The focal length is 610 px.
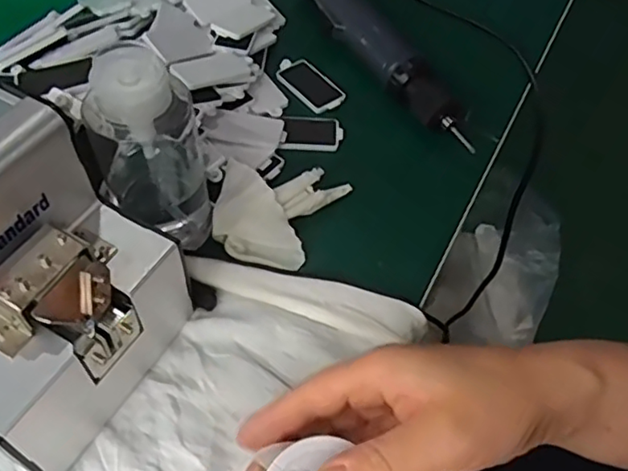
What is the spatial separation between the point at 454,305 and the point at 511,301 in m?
0.100

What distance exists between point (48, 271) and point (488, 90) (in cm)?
40.3

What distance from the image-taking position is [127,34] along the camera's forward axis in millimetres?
507

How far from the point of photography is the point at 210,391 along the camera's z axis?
0.359m

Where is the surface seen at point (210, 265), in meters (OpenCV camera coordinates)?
(-0.068, 0.020, 0.396)

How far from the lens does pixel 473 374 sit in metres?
0.269

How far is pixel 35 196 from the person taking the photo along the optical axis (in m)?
0.298

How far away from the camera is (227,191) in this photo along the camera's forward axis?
0.430 metres

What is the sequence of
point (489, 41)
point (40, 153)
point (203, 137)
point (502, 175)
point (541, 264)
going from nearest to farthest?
point (40, 153)
point (203, 137)
point (489, 41)
point (541, 264)
point (502, 175)

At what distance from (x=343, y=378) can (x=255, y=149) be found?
229mm

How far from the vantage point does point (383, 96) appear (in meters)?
0.503

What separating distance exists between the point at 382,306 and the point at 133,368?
6.24 inches

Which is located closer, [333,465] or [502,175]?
[333,465]

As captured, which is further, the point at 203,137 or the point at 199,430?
the point at 203,137

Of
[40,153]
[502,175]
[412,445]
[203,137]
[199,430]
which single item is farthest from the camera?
[502,175]

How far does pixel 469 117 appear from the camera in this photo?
1.676 ft

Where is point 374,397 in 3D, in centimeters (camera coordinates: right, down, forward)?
(2.8, 7.6, 28.3)

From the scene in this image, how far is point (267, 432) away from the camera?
30.0cm

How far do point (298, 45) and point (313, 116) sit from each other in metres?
0.078

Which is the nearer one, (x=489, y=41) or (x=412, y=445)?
(x=412, y=445)

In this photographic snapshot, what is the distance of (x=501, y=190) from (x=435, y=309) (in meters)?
0.247

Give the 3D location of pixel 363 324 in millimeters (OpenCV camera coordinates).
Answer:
(31, 56, 381)

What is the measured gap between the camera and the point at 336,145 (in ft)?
1.565
